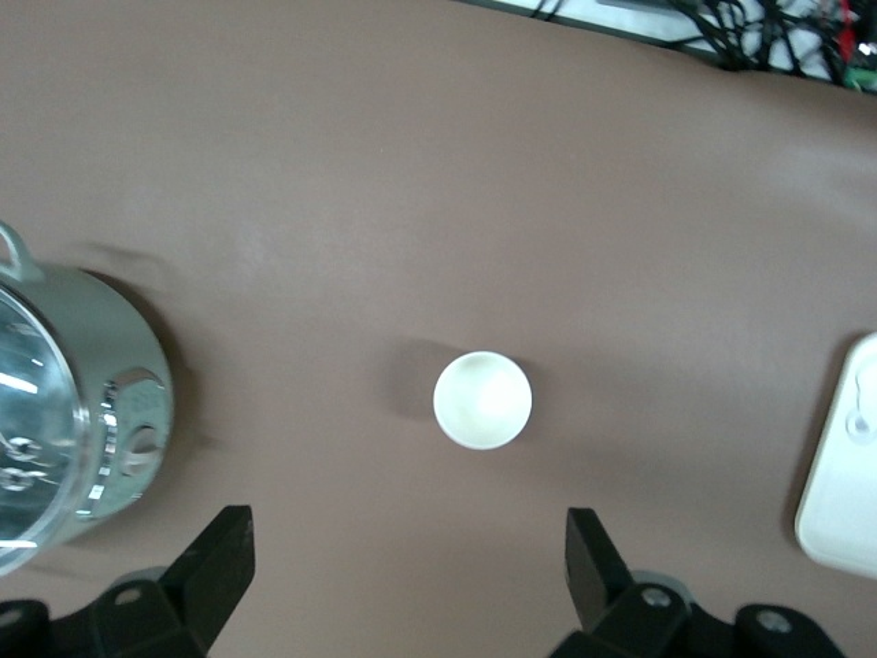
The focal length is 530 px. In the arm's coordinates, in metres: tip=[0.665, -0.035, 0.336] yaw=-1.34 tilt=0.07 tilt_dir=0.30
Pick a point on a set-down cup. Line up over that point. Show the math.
Set-down cup: at (483, 400)
Spot straight below the gripper: (432, 407)
Gap right in the picture ≈ 0.040 m
Gap up in the picture ≈ 0.002 m
Picture right, in the arm's axes = (cos(yaw), sin(yaw)) = (cos(-1.34), sin(-1.34)) = (0.229, -0.973)
Picture up, in the arm's axes = (-sin(yaw), cos(yaw)) = (0.973, 0.229)
Move = gap right × picture right + gap up × picture up = 0.040 × (0.229, -0.973) + 0.002 × (0.973, 0.229) = (0.011, -0.038) m
Target = tip + move = (0.665, -0.035) + (0.011, -0.038) = (0.676, -0.073) m
Distance to move = √(0.011² + (-0.038)²) = 0.040 m
Lined up before the move (within 0.02 m)? 0.040 ≥ 0.02, so no
